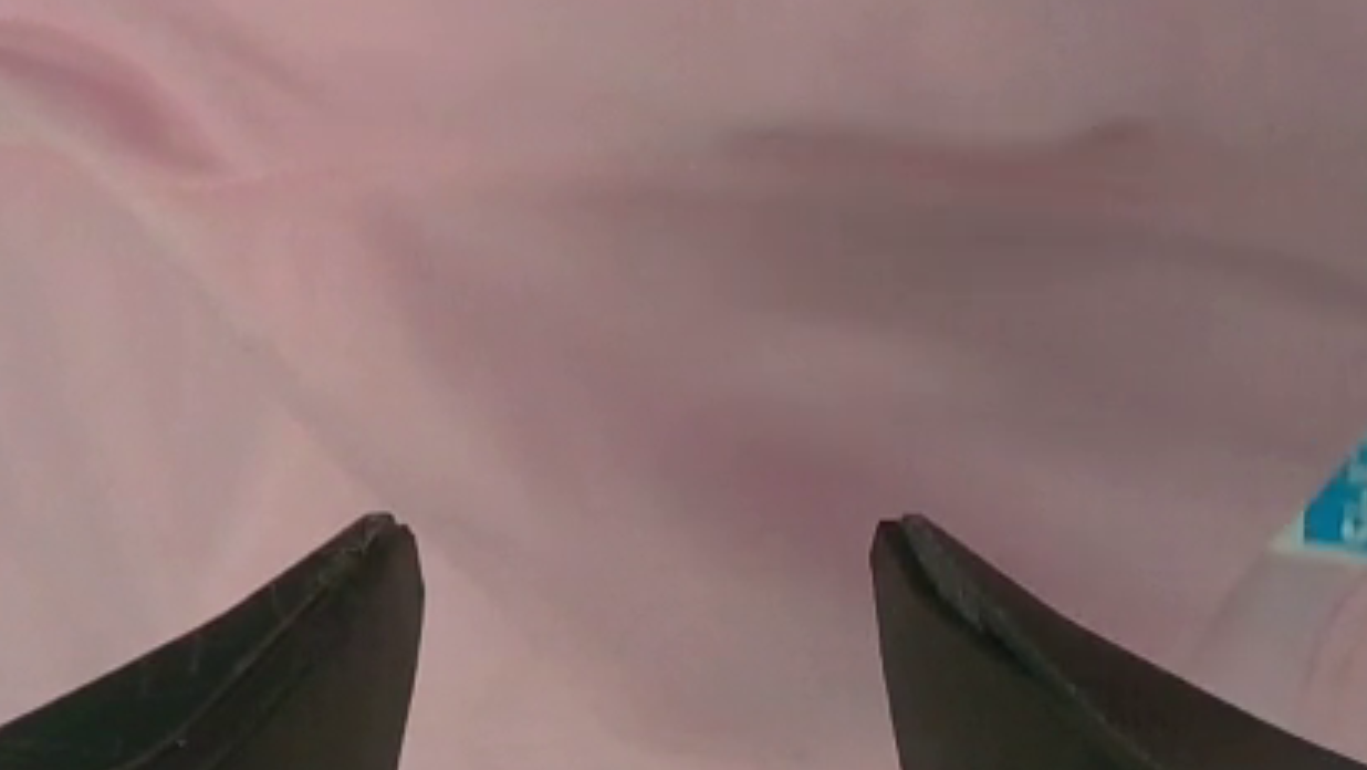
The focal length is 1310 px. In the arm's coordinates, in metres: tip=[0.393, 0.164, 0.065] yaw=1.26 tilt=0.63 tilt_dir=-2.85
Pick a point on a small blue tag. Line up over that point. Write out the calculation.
Small blue tag: at (1362, 516)
Going straight down, the gripper lands at: (772, 395)
Error right in the image ~ 0.080 m
Error up in the image ~ -0.007 m
Image right, in the arm's axes = (cos(yaw), sin(yaw)) = (cos(1.26), sin(1.26)) = (0.306, 0.952)
Image up, in the arm's axes = (-sin(yaw), cos(yaw)) = (-0.952, 0.306)
Move = error right * image right + error up * image up = 0.080 * (0.306, 0.952) + (-0.007) * (-0.952, 0.306) = (0.031, 0.074) m
Goal = tip + move = (0.393, 0.164) + (0.031, 0.074) = (0.424, 0.238) m
Length of the move = sqrt(0.031**2 + 0.074**2) = 0.080 m
Lined up before the move (within 0.02 m)? 0.080 >= 0.02, so no
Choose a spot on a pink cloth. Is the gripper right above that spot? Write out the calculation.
Pink cloth: at (645, 81)
Going straight down, the gripper lands at: (772, 395)
Error right in the image ~ -0.018 m
Error up in the image ~ 0.044 m
Image right, in the arm's axes = (cos(yaw), sin(yaw)) = (cos(1.26), sin(1.26)) = (0.306, 0.952)
Image up, in the arm's axes = (-sin(yaw), cos(yaw)) = (-0.952, 0.306)
Move = error right * image right + error up * image up = -0.018 * (0.306, 0.952) + 0.044 * (-0.952, 0.306) = (-0.047, -0.004) m
Goal = tip + move = (0.393, 0.164) + (-0.047, -0.004) = (0.346, 0.160) m
Length of the move = sqrt((-0.047)**2 + (-0.004)**2) = 0.047 m
Lined up (within 0.02 m)? 0.047 >= 0.02, so no
